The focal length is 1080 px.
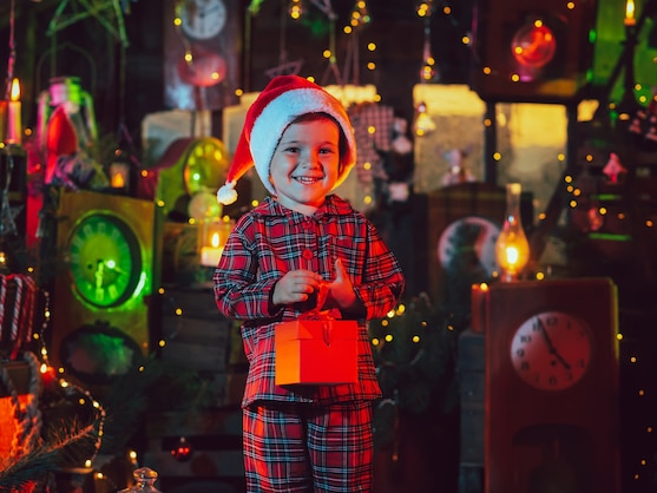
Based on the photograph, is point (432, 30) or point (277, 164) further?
point (432, 30)

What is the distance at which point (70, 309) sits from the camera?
4.57m

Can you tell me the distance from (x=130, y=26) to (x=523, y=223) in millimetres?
2704

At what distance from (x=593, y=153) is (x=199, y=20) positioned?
234cm

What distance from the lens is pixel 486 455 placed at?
420cm

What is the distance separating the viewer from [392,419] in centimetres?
475

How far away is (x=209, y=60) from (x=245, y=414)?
362 cm

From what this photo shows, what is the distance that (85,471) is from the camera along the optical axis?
369 centimetres

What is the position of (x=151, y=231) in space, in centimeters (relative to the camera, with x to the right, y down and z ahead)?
(-84, -7, 509)

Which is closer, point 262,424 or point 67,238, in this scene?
point 262,424

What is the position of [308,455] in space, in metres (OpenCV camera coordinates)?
(-0.05, 0.56, 2.86)

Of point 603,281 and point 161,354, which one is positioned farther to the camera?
point 161,354

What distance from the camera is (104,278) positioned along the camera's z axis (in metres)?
4.81

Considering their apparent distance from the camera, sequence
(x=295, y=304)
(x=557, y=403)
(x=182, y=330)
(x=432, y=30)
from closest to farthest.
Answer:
(x=295, y=304), (x=557, y=403), (x=182, y=330), (x=432, y=30)

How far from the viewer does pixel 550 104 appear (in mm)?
6227

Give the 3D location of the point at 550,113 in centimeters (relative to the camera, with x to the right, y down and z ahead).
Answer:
(137, -82, 667)

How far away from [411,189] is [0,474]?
161 inches

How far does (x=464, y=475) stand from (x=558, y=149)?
2741 mm

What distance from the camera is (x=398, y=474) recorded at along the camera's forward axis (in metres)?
4.85

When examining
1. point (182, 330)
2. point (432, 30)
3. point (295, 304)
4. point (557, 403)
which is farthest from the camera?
point (432, 30)

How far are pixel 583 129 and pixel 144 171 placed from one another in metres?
2.34

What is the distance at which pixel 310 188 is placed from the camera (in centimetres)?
292

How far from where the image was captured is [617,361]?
426 cm
